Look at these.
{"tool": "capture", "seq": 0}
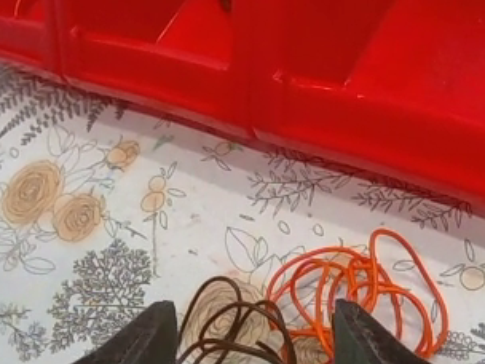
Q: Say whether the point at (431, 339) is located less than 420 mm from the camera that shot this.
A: yes
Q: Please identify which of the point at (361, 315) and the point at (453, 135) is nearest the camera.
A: The closer one is the point at (361, 315).
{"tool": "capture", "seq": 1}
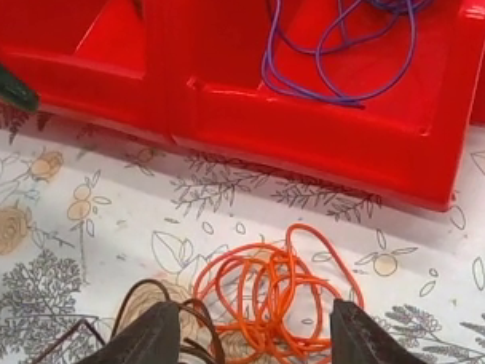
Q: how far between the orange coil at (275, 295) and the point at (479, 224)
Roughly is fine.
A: 83 mm
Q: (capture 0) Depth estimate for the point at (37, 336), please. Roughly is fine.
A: It's roughly 287 mm from the lens.
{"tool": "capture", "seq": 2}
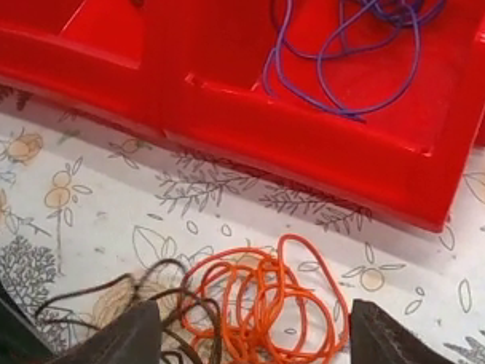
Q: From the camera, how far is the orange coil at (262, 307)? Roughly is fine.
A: It's roughly 241 mm from the lens.
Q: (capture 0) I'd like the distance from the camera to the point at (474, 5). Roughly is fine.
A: I'd estimate 286 mm.
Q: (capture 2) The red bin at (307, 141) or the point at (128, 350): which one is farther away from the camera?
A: It's the red bin at (307, 141).
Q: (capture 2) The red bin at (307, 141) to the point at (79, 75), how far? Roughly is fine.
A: Around 110 mm.
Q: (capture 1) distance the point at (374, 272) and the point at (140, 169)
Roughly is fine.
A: It comes to 126 mm.
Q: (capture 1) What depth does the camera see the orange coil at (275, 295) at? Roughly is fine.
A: Roughly 244 mm from the viewpoint.
